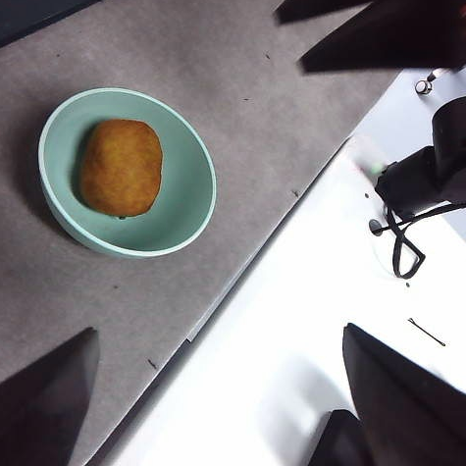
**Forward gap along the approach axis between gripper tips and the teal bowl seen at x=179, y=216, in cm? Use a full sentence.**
The teal bowl seen at x=179, y=216 lies ahead of the gripper tips, along the gripper axis, by 21.0 cm.

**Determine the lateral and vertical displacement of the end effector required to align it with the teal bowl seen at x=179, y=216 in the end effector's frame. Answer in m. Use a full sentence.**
In the gripper's own frame, pointing the fingers straight at the teal bowl seen at x=179, y=216 calls for a shift of 0.033 m left and 0.035 m down.

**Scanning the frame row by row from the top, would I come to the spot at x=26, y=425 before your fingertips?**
No.

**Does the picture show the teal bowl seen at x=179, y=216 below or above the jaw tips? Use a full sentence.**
In the picture, the teal bowl seen at x=179, y=216 is above the jaw tips.

